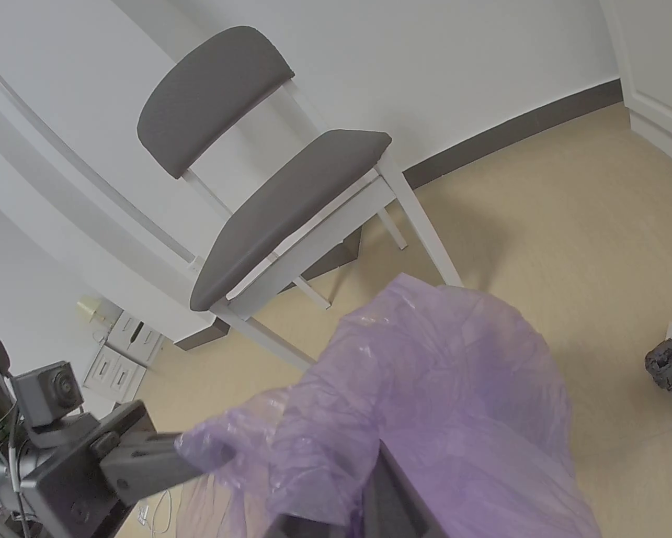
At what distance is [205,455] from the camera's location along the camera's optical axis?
102mm

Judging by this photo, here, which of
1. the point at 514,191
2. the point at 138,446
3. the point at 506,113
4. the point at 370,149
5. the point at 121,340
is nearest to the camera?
the point at 138,446

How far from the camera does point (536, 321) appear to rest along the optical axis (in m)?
0.45

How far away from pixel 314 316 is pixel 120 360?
2.07m

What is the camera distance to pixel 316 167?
0.42 metres

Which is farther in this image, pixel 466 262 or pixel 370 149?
pixel 466 262

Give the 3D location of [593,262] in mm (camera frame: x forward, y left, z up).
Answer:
(434, -545, 27)

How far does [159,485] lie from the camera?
0.10 meters

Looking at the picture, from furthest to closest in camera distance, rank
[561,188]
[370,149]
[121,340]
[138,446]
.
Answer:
1. [121,340]
2. [561,188]
3. [370,149]
4. [138,446]

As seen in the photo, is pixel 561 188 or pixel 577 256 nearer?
pixel 577 256

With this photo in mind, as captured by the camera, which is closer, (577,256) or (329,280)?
(577,256)

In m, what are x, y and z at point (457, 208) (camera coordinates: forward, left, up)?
(0.835, -0.395, 0.206)

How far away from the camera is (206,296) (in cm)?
37.9

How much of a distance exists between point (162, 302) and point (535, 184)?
63.12 inches

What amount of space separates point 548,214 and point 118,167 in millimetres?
1435

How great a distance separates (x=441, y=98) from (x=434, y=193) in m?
0.34

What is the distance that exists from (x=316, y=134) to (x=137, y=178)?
0.70 metres

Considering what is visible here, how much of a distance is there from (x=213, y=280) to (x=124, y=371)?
92.21 inches

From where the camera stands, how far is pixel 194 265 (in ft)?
3.74

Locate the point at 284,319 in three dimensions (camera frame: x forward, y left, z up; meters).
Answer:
(1.062, 0.206, -0.199)

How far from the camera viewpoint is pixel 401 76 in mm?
795

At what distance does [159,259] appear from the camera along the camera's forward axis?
3.837ft

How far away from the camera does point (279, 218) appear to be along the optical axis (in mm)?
367
